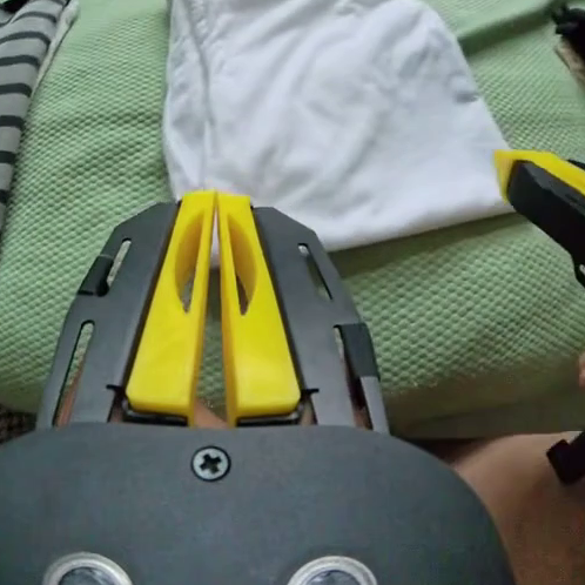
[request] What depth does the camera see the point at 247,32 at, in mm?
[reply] I'd say 244 mm.
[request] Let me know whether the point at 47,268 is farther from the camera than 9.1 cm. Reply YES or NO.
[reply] YES
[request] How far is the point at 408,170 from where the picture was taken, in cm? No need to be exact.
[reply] It's 25 cm away.
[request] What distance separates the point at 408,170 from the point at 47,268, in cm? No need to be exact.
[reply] 31 cm
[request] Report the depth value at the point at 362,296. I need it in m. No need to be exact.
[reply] The point at 362,296 sits about 0.24 m away.
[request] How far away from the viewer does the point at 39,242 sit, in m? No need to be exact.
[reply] I'd say 0.23 m.
